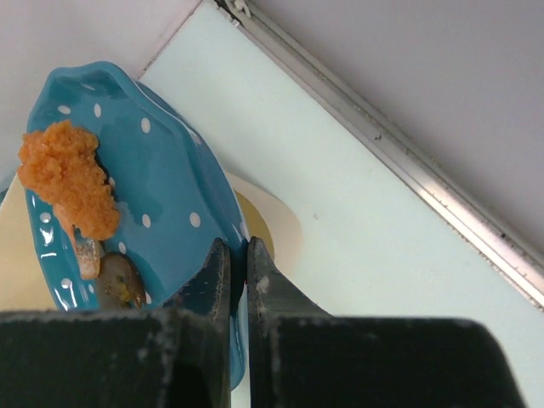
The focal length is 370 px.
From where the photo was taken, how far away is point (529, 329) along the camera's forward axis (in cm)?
43.0

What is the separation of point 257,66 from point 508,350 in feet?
1.517

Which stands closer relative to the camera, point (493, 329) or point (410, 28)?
point (410, 28)

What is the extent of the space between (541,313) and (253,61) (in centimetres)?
46.1

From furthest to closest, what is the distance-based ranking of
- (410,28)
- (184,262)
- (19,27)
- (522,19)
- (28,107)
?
1. (28,107)
2. (19,27)
3. (410,28)
4. (522,19)
5. (184,262)

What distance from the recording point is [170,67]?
0.528 m

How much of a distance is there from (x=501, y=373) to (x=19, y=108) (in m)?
0.530

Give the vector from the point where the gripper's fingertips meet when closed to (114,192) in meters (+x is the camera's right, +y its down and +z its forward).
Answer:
(-0.072, -0.024, 0.042)

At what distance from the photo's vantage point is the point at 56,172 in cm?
17.6

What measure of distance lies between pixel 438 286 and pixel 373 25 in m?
0.303

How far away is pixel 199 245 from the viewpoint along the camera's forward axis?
0.164 m

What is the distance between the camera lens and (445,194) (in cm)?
45.1

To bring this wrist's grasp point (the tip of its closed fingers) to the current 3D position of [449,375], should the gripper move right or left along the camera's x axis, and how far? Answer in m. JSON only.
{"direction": "right", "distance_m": 0.028}

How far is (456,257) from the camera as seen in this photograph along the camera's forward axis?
1.467 ft

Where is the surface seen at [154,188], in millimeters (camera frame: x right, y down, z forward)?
(-57, -8, 173)

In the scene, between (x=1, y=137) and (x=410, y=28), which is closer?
(x=410, y=28)

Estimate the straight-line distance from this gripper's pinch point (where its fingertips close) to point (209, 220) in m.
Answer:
0.017

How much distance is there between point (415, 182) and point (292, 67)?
0.217 metres

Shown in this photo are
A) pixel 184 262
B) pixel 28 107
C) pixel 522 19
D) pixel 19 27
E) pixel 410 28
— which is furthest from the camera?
pixel 28 107

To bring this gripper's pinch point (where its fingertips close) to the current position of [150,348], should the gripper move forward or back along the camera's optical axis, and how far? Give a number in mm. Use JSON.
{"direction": "back", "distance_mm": 117}

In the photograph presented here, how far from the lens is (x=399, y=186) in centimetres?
46.3

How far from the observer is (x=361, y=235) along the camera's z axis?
468 millimetres

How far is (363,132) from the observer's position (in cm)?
47.4

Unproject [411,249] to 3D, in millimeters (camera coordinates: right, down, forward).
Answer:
(168, 55, 456)

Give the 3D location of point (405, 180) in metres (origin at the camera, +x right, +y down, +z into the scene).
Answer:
(0.161, -0.029, 0.461)

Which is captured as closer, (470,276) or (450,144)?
(450,144)

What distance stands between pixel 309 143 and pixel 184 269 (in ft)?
1.123
